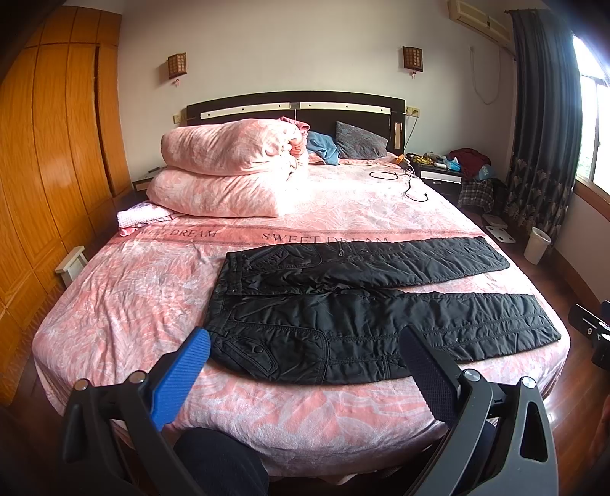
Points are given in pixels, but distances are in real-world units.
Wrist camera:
Next, the distance between point column 409, row 168 and point column 294, row 111.
=> around 41.8 inches
In this image, which is closer: point column 409, row 168 or point column 395, row 279?
=> point column 395, row 279
Does point column 432, row 170 appear closer to the camera than point column 438, row 436 in this picture? (Y/N)
=> N
Given 50 inches, is point column 165, row 210 nearer the camera than that? (Y/N)
=> Y
How far into the scene is point column 254, row 184, counting from the camera?
=> around 33.2 inches
Checking: how far is point column 294, row 111 from my camera right now?
=> around 67.2 inches
